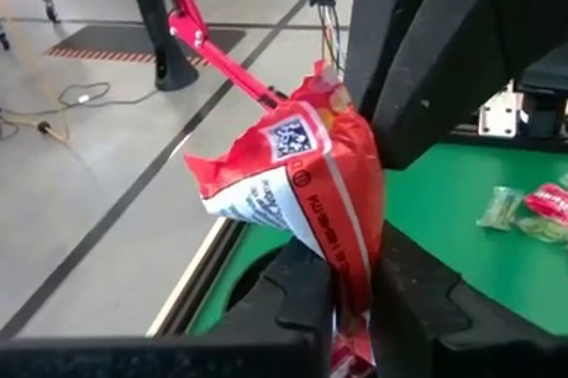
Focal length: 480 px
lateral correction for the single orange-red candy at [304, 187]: left
